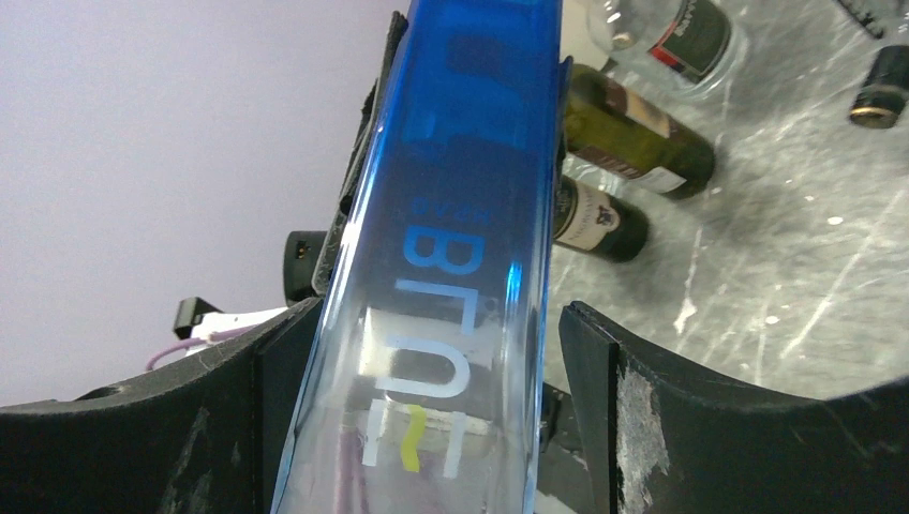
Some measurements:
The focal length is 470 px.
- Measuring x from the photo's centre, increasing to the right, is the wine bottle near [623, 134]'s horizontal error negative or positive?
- positive
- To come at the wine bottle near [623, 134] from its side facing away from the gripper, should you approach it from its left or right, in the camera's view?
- right
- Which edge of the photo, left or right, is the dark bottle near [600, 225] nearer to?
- right
